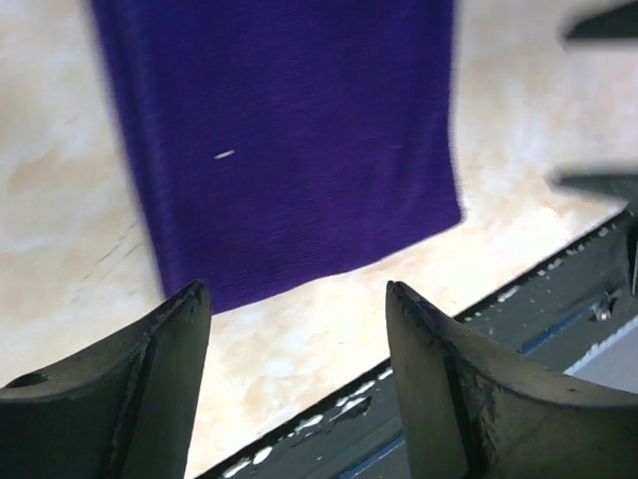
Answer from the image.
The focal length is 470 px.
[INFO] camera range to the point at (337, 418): 280 millimeters
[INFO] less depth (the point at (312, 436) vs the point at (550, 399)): The point at (550, 399)
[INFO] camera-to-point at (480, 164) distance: 259 millimeters
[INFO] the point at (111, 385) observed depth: 70 millimeters
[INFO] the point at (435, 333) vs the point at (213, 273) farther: The point at (213, 273)
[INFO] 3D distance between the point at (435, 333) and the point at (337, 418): 199 millimeters
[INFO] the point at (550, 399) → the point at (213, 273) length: 151 millimeters
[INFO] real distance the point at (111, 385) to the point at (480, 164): 233 millimeters
